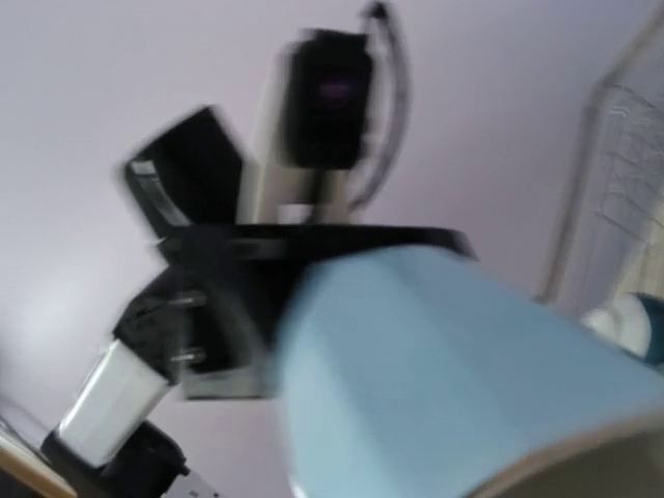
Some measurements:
Which of these two is further from the camera: the point at (x=537, y=172), the point at (x=58, y=436)? Tell me briefly.
Probably the point at (x=537, y=172).
please estimate depth for the point at (x=651, y=67)
In centimetres, please. Tell me briefly.
54.8 cm or so.
i need the depth for the point at (x=46, y=284)
In centimetres, please. Tell me briefly.
That's 67.8 cm.
Given the point at (x=218, y=278) and the point at (x=66, y=135), return the one farther from the camera. Tell me briefly.
Looks like the point at (x=66, y=135).
